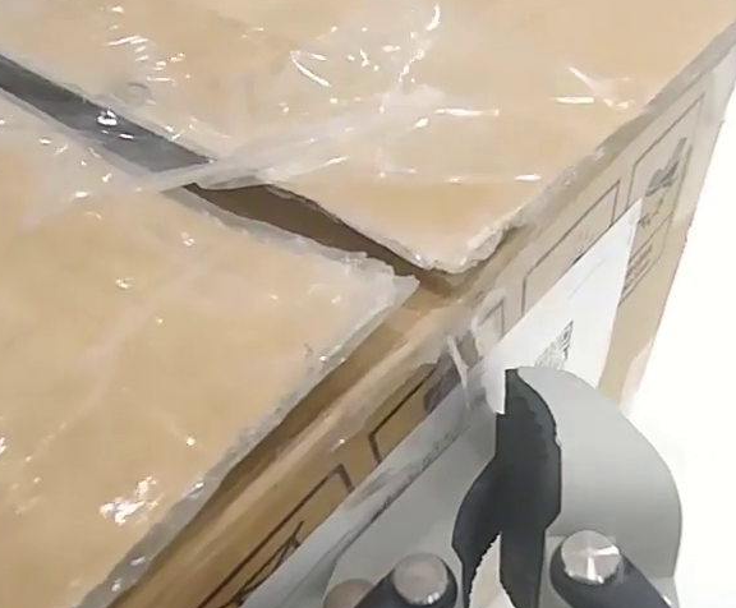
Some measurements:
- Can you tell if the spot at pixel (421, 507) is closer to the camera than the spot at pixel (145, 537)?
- no
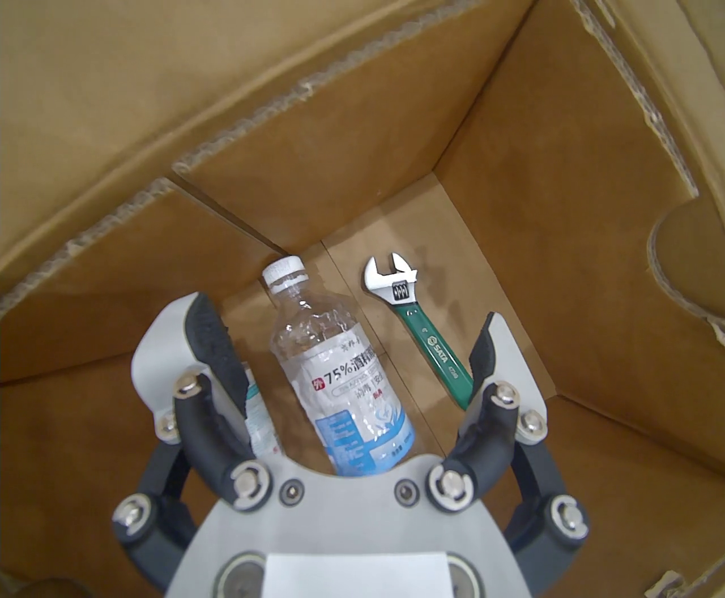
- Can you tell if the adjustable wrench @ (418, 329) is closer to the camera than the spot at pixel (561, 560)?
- no
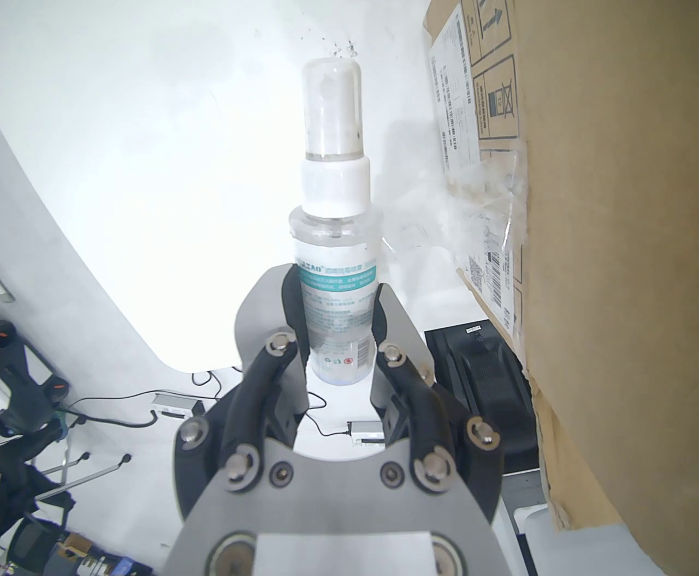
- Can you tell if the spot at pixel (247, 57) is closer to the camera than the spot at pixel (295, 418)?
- no
